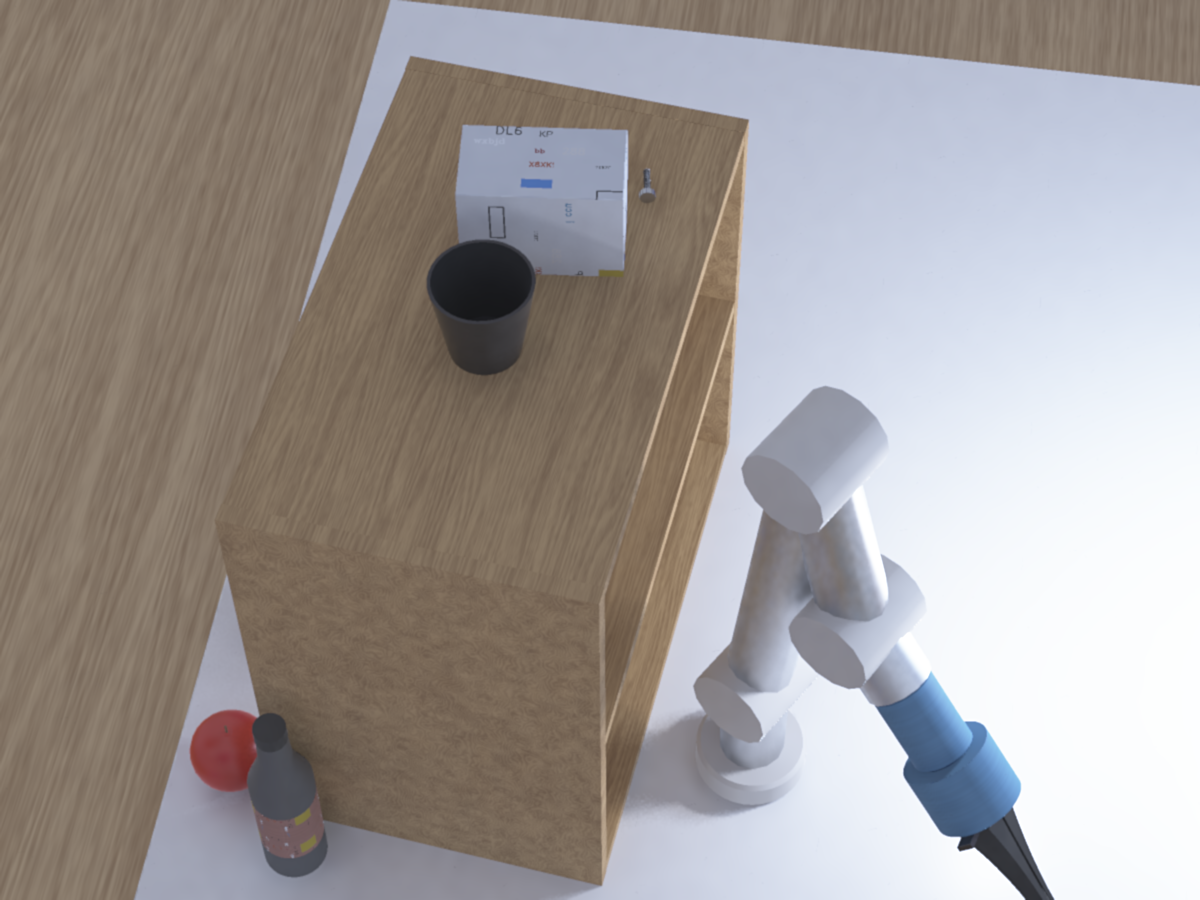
What's the camera's distance to the bolt at (x=647, y=190) (centimeters)? Return JSON.
=> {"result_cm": 221}
Does the box at (x=546, y=195) sit beyond the 90 cm mark from the camera? Return JSON.
=> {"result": true}
Compare the depth of the point at (x=859, y=211) and the bottle at (x=285, y=801). Which is farther? Return JSON.
=> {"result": "point at (x=859, y=211)"}
What's the camera's distance to the point at (x=776, y=794) (centimeters)? Return JSON.
=> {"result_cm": 242}
how far is the cup at (x=482, y=296) from the box at (x=546, y=195) in real life
Answer in centimeters. Return JSON.
=> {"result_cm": 10}
